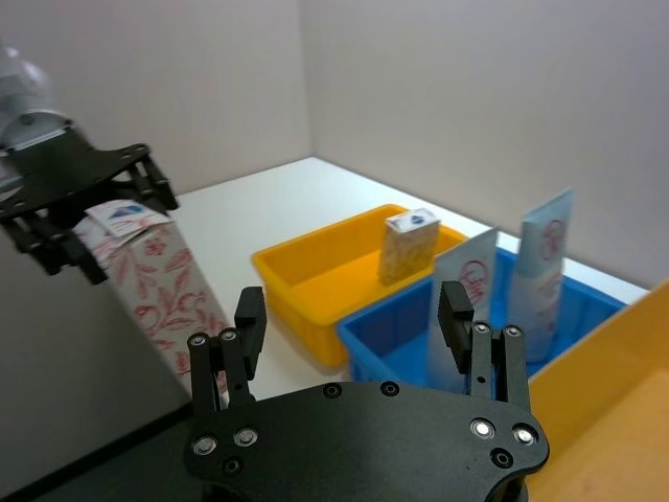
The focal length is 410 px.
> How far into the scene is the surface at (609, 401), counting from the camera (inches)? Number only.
13.9
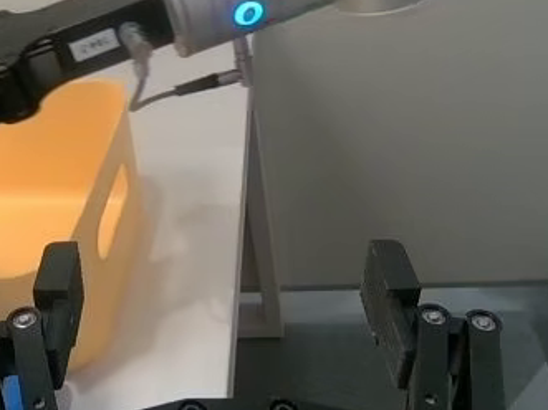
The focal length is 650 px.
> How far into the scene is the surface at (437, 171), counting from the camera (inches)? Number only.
40.7
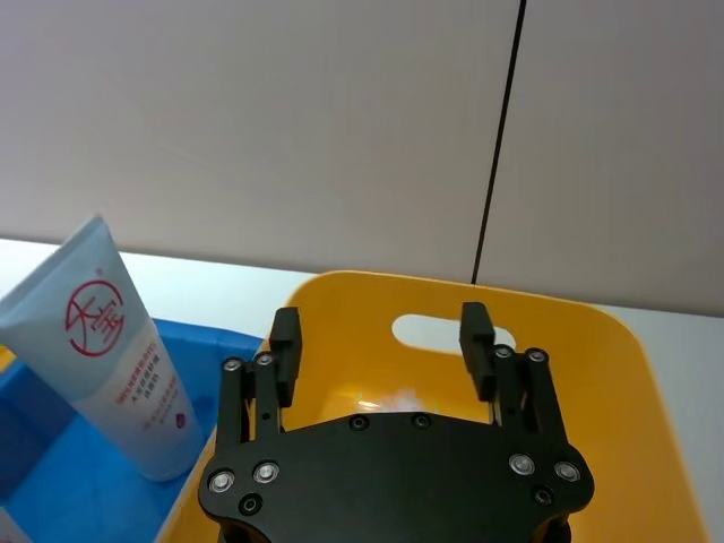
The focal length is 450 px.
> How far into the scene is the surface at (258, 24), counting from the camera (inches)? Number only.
12.3
